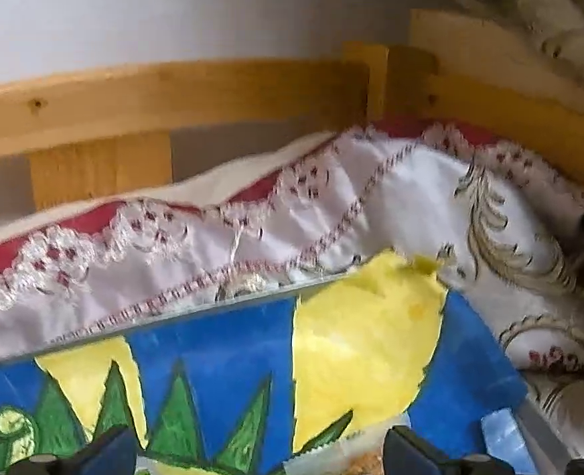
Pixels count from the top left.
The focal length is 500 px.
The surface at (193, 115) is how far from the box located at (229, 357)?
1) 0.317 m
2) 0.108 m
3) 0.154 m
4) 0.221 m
4)
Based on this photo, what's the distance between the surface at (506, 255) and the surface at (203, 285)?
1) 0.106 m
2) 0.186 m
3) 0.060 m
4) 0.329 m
2)
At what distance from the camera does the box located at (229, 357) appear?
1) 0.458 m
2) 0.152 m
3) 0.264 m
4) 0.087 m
3)
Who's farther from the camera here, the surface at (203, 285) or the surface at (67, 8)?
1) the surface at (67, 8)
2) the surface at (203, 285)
1)
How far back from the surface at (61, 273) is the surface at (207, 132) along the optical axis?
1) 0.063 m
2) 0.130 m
2)
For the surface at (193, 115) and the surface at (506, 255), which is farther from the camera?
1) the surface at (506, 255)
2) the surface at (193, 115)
2)
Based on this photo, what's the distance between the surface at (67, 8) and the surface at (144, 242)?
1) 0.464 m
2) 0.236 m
2)
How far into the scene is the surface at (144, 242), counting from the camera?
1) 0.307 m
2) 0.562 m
1)
